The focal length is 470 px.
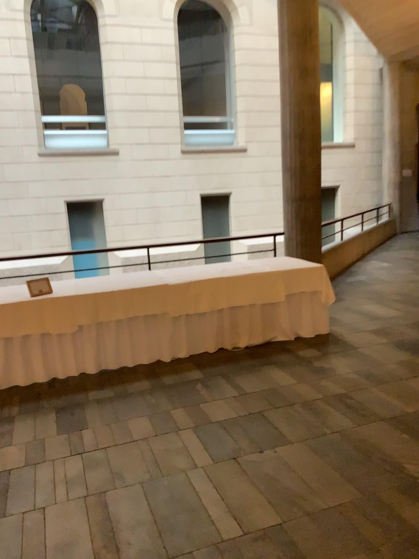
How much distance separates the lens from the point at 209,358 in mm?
4383

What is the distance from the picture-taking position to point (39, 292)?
4301 mm

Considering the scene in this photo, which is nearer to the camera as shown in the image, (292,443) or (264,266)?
(292,443)

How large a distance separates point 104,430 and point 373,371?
86.4 inches

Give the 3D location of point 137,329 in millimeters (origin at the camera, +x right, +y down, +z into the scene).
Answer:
(-654, 519, 4293)

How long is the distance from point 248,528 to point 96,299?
2486 millimetres

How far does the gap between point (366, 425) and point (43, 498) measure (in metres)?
1.97

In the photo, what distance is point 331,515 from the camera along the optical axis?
2.19m

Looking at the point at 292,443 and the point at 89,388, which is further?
the point at 89,388

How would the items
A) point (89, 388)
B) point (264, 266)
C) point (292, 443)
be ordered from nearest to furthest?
point (292, 443) → point (89, 388) → point (264, 266)

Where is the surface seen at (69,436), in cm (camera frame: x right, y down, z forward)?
(-92, 108, 309)

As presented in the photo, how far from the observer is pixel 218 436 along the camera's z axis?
297cm

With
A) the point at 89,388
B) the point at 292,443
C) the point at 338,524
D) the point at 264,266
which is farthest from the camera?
the point at 264,266

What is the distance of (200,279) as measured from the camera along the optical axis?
443 cm

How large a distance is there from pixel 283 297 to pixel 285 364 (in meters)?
0.83

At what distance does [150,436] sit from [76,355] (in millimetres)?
1408

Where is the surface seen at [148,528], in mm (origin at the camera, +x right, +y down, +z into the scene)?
(-283, 1198, 2191)

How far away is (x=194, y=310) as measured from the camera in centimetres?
444

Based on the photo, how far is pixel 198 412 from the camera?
3.31 meters

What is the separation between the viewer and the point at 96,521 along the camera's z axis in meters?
2.25

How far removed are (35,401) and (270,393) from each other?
1842 mm

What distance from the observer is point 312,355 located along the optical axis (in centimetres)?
430
